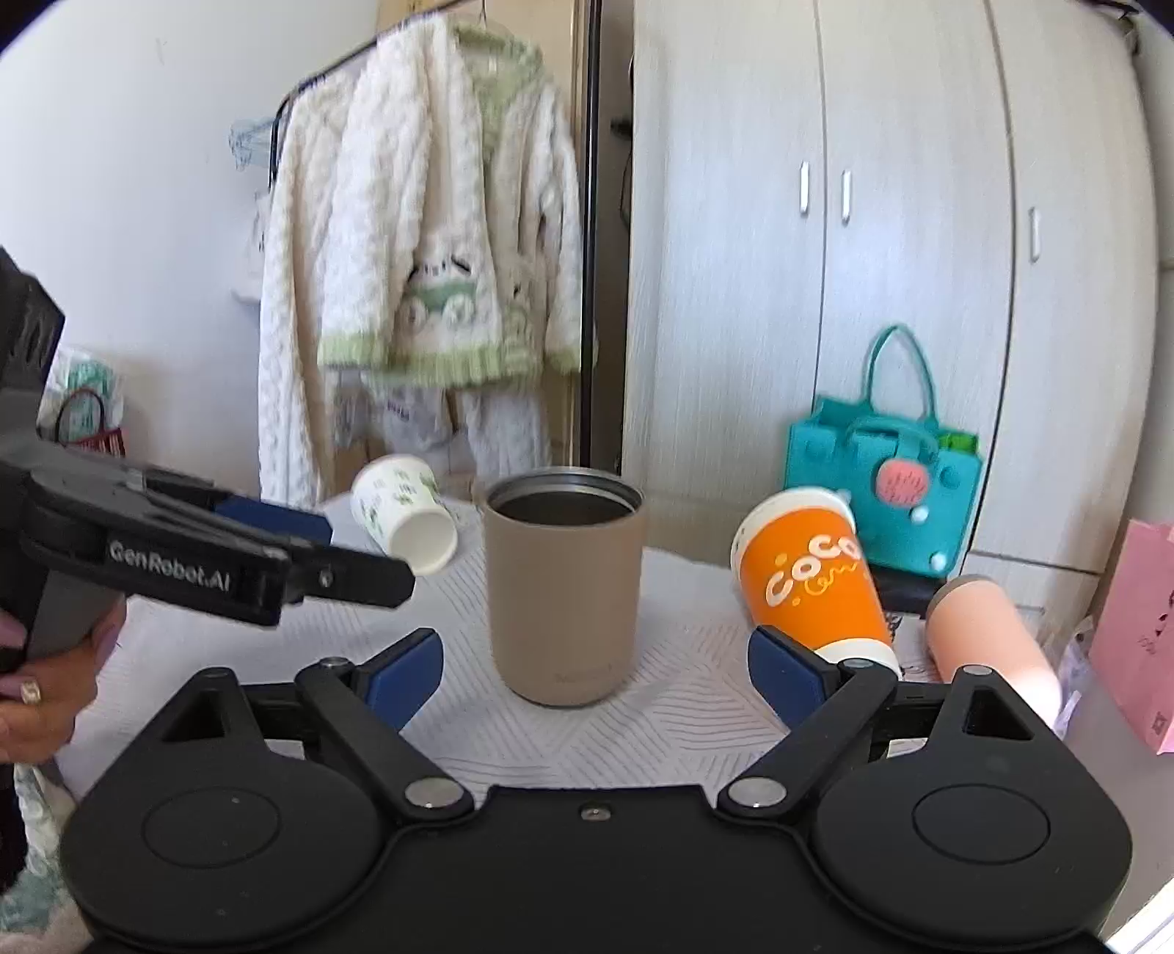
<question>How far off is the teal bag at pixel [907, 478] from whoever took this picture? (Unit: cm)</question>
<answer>around 65.8 centimeters</answer>
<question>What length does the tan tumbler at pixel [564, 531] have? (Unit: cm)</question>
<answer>around 11.7 centimeters</answer>
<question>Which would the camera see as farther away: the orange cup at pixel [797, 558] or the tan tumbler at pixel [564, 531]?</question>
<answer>the orange cup</answer>
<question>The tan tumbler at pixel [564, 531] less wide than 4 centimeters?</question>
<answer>nope</answer>
